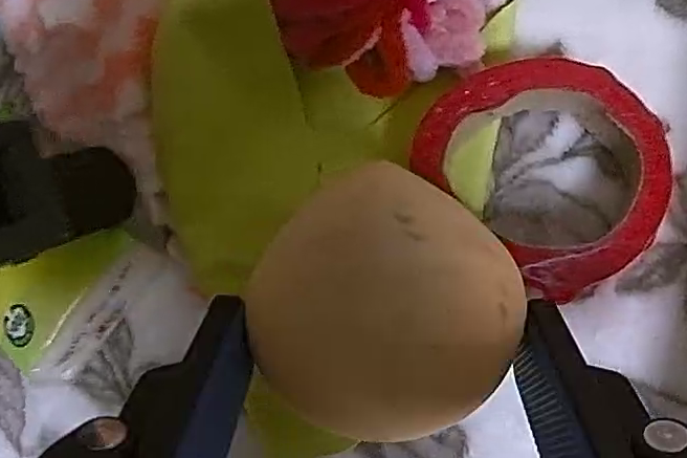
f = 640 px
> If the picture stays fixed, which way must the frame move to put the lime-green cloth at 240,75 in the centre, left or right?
Left.
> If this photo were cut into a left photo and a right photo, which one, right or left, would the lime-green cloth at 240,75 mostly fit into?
Left.
